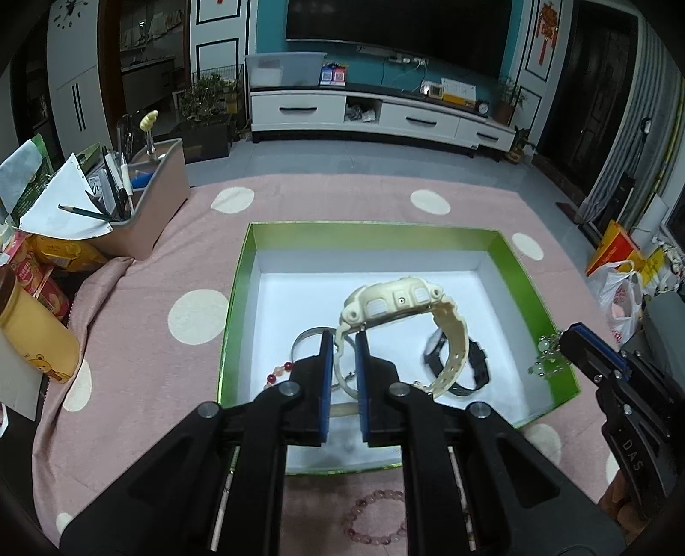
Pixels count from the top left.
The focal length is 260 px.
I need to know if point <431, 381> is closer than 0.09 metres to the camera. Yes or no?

no

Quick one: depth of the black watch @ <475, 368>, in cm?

22.1

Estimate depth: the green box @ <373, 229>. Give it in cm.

25.0

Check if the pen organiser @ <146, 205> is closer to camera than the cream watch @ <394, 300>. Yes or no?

no

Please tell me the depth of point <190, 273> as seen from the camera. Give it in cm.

27.4

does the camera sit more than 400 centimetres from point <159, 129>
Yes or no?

no

